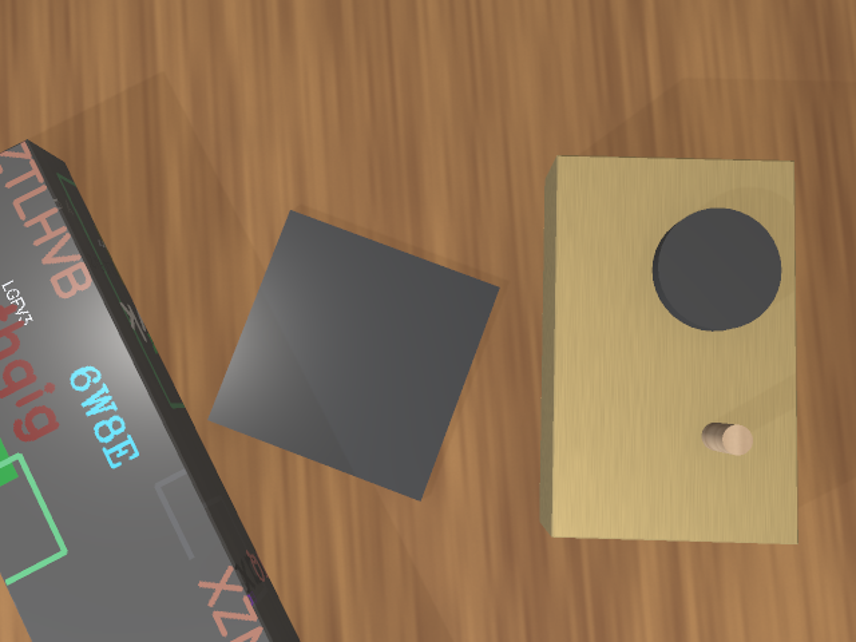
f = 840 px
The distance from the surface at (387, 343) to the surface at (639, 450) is 9.3 cm.
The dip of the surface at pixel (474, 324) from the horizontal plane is 0°.
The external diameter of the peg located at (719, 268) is 3.8 cm.
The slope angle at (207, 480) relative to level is 90°.
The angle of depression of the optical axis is 85°.
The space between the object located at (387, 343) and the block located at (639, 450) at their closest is 1.5 cm.
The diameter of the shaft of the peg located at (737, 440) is 0.9 cm.
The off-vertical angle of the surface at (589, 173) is 90°.
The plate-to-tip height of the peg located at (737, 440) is 1.9 cm.
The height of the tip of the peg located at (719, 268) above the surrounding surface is 0.7 cm.
